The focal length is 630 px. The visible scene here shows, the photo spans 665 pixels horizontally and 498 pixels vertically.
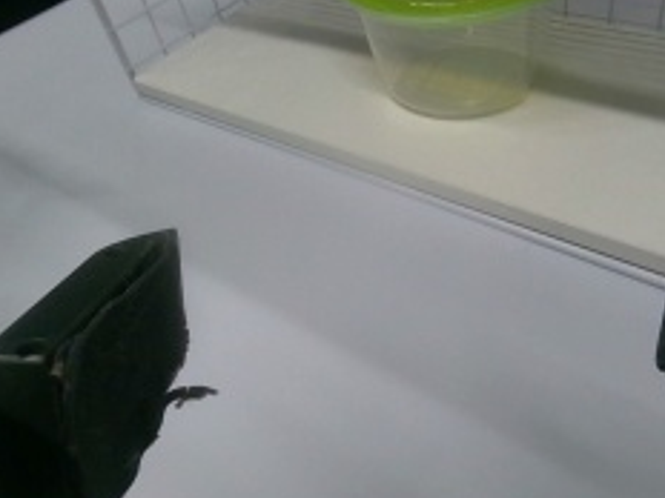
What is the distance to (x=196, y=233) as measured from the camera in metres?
0.29

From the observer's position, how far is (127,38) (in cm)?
46.8

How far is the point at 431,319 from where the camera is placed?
232 mm

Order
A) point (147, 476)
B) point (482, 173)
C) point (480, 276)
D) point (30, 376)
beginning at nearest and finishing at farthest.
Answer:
point (30, 376), point (147, 476), point (480, 276), point (482, 173)

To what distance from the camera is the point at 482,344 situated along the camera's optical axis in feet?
0.72

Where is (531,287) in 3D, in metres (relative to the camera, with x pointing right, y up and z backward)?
(0.076, -0.015, -0.233)

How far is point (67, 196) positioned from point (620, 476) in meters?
0.29

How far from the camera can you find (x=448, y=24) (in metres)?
0.24

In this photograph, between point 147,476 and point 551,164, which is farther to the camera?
point 551,164

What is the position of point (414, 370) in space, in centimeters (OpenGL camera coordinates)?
(2.9, -4.3, -21.8)

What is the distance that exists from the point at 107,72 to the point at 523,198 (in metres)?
0.31

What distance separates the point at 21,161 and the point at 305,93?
173mm

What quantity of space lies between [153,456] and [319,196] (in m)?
0.14

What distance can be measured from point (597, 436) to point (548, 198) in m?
0.10

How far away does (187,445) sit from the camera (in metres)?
0.22

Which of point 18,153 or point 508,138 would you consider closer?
point 508,138

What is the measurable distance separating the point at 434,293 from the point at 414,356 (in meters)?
0.03

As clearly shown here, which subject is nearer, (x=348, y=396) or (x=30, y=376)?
(x=30, y=376)

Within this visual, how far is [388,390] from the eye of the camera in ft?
0.70

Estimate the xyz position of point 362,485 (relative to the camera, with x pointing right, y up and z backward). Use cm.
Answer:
(1.0, -7.3, -19.3)

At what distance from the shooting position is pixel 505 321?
0.23 meters

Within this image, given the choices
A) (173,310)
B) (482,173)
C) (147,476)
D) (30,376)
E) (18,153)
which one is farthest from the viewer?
(18,153)

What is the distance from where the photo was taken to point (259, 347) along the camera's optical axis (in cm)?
23.9
